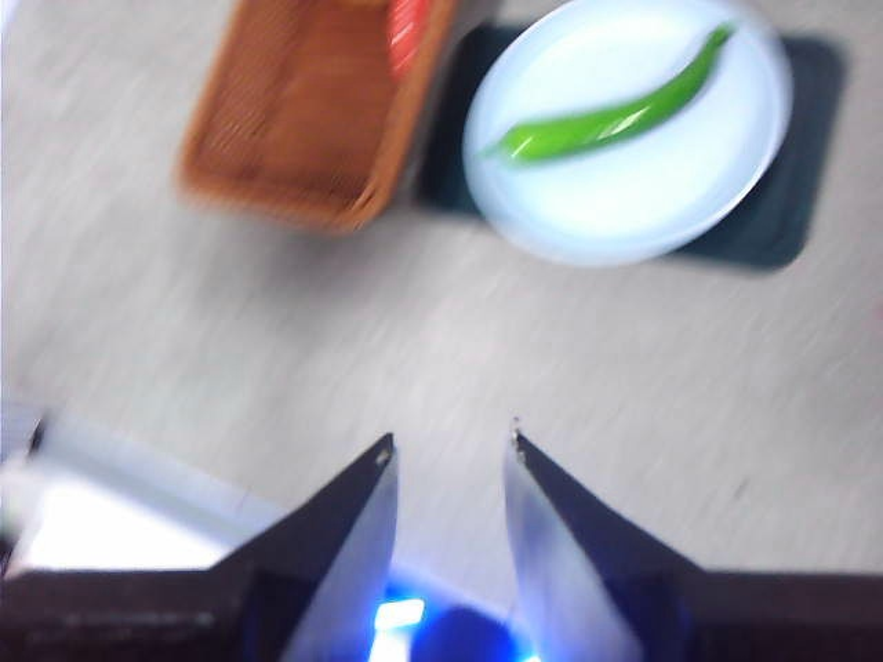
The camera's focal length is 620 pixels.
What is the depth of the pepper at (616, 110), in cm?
39.0
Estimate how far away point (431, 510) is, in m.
0.42
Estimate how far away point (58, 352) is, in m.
0.59
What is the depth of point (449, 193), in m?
0.47
